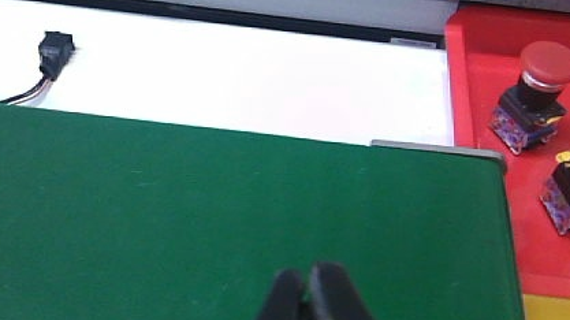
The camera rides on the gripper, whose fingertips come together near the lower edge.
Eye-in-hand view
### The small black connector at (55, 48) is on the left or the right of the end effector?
Left!

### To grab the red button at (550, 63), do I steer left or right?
Should be right.

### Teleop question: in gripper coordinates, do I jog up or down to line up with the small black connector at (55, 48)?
Move down.

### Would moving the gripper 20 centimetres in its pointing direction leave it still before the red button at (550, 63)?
yes

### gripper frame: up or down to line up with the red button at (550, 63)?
It's down.

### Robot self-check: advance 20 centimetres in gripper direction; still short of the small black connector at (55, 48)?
yes

